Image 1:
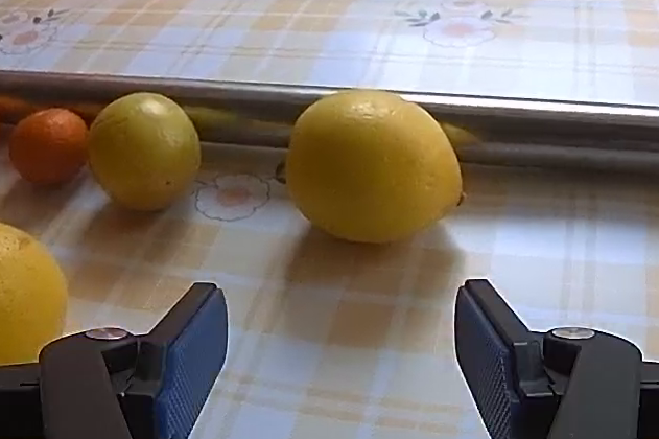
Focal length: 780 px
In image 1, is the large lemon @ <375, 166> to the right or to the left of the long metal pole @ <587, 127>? left
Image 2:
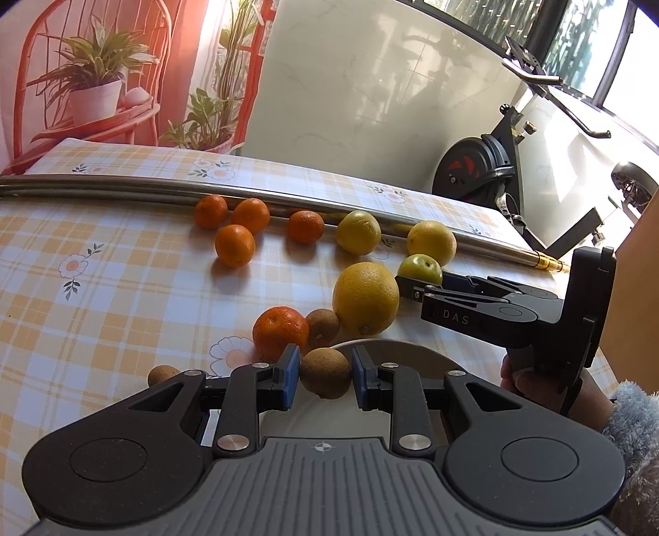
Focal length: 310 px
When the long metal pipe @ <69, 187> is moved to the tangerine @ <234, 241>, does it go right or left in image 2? right
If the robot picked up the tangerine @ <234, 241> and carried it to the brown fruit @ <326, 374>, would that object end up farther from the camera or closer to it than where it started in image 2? closer
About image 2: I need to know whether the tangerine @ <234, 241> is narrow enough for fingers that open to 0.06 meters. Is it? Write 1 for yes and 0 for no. 1
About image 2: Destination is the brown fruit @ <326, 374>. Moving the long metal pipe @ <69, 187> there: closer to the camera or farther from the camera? closer
